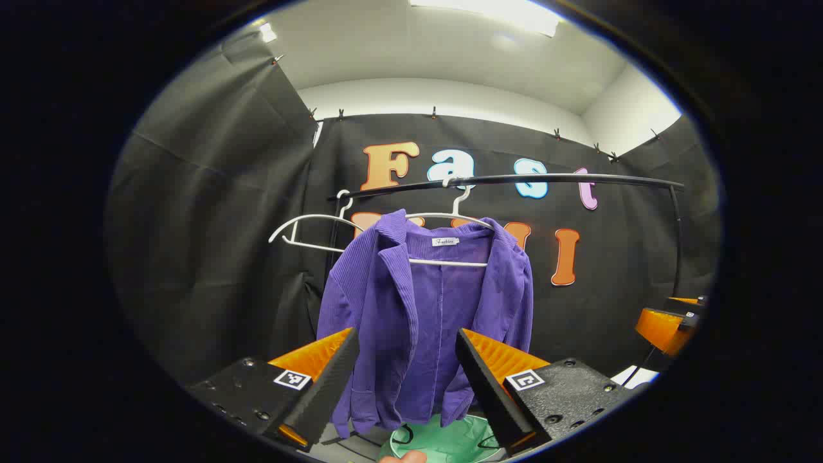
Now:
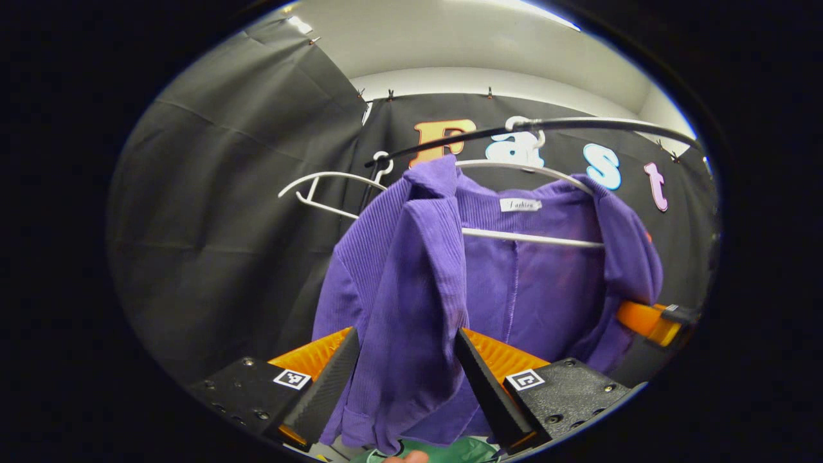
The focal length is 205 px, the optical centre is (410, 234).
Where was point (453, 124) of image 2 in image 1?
[399, 147]
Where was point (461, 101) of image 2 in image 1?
[407, 121]
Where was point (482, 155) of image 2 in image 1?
[424, 177]
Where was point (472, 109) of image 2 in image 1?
[417, 130]
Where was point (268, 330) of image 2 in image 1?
[260, 350]
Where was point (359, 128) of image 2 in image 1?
[311, 150]
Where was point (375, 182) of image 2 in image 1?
[340, 218]
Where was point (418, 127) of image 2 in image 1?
[367, 150]
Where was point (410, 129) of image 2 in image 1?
[359, 152]
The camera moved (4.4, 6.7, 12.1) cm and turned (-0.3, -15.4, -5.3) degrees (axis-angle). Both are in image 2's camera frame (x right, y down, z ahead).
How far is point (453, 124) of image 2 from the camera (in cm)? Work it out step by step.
Same point in image 1: (399, 147)
Lens distortion: too large to triangulate
Estimated depth ≈ 74.8 cm
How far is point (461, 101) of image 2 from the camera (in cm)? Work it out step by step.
Same point in image 1: (407, 121)
Lens distortion: too large to triangulate
Estimated depth ≈ 76.2 cm
